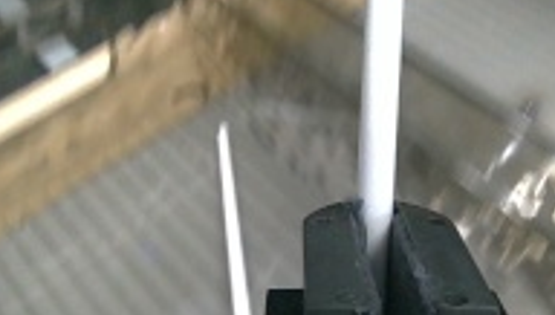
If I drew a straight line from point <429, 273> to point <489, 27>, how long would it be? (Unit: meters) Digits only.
0.276
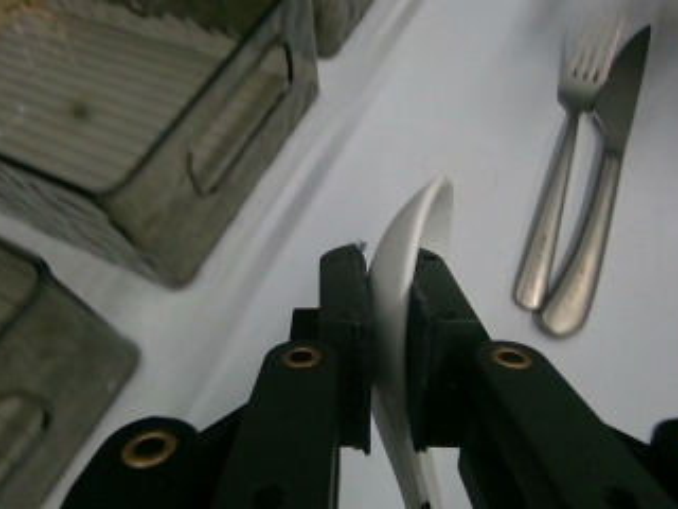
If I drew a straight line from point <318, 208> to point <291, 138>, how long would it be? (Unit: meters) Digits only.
0.051
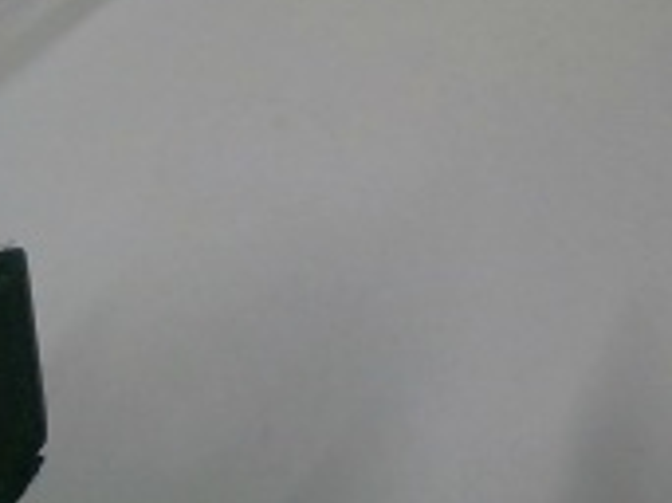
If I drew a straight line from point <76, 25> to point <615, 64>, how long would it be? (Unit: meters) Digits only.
0.136
